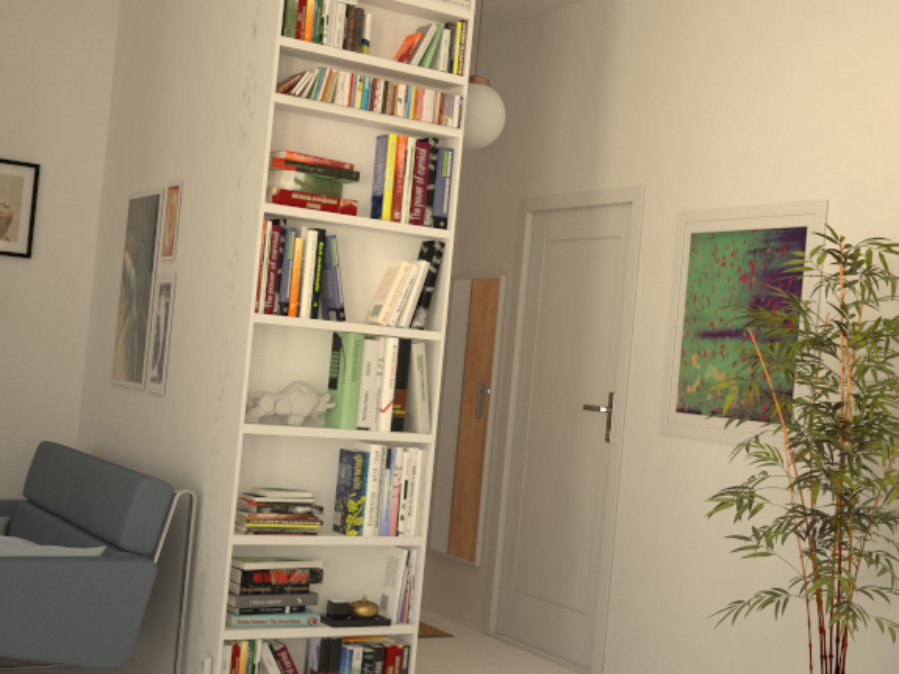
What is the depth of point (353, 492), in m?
4.736
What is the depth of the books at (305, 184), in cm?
464.9
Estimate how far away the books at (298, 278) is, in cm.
463.2
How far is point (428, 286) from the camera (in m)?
4.849
